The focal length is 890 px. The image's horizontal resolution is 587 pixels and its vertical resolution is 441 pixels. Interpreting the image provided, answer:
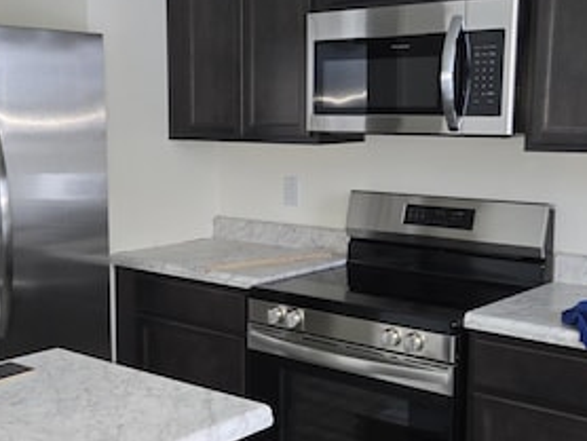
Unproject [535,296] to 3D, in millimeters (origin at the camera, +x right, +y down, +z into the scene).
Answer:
(743, 237, 2833)

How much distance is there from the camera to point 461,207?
323cm

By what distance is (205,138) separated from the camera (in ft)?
12.0

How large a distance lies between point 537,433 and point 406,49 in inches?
50.0

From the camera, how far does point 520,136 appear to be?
306cm

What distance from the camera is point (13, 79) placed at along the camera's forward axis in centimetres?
296

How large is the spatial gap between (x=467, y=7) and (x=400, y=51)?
0.28 m

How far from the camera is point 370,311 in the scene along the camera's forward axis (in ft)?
9.00

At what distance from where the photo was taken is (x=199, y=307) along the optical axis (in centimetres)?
327

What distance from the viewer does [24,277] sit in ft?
10.0

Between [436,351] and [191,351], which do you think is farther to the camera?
[191,351]

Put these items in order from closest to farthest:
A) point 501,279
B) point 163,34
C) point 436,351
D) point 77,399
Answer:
point 77,399 → point 436,351 → point 501,279 → point 163,34

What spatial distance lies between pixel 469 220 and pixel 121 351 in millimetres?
1455

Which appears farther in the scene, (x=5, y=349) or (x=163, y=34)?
(x=163, y=34)

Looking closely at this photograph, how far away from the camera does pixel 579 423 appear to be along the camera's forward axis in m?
2.43

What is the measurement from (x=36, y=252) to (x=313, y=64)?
3.93 feet

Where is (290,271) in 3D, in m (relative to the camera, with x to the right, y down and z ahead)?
(-0.02, 0.19, 3.27)

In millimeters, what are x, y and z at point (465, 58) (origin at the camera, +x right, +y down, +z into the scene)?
(523, -499, 2808)

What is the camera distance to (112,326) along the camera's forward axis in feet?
11.7

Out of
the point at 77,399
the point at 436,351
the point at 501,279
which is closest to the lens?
the point at 77,399

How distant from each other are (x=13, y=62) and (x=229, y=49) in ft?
2.96

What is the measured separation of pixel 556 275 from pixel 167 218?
162 cm
